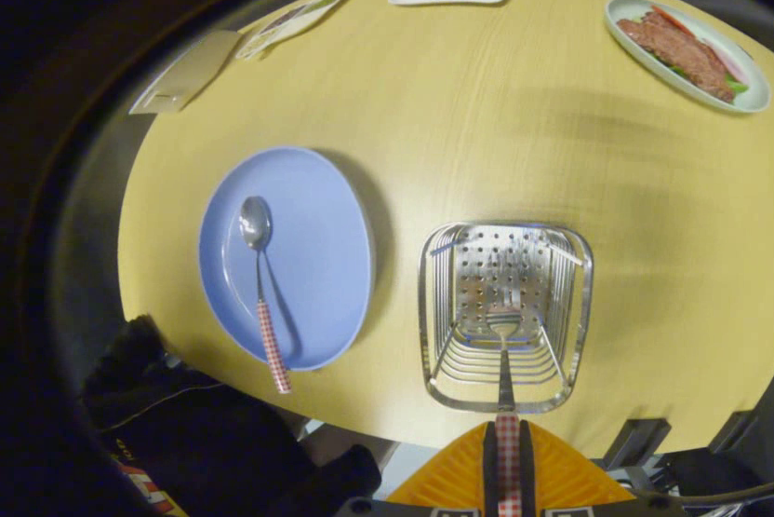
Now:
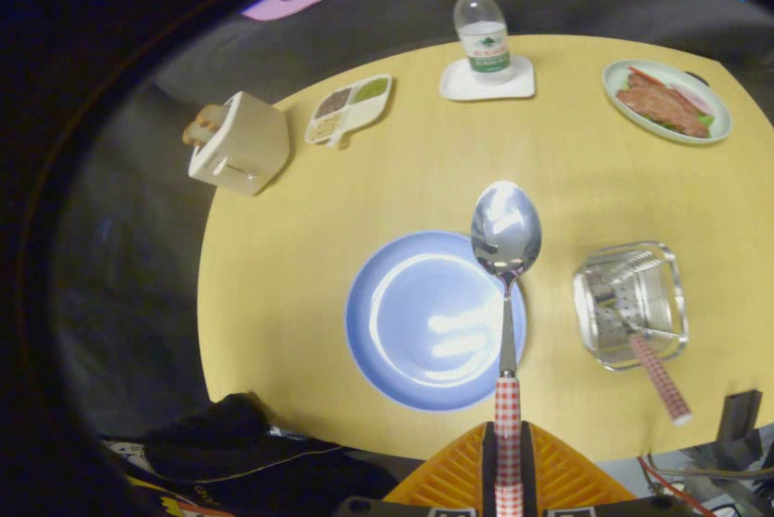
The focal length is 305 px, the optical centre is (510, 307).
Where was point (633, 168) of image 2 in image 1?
[603, 102]
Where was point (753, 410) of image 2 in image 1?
[655, 440]
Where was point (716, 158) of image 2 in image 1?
[731, 130]
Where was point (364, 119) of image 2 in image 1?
[294, 30]
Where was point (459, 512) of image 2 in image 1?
on the gripper
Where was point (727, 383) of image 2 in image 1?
[636, 406]
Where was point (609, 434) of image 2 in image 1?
[474, 428]
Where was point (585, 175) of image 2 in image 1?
[527, 97]
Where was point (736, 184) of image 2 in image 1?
[743, 167]
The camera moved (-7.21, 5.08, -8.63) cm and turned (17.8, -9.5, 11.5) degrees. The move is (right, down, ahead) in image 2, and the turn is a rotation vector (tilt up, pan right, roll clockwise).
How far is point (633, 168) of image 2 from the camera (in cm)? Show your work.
Same point in image 1: (603, 102)
Lens distortion: too large to triangulate
Depth ≈ 31.5 cm
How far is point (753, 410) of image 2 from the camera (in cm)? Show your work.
Same point in image 1: (655, 440)
Lens distortion: too large to triangulate
Depth ≈ 27.2 cm
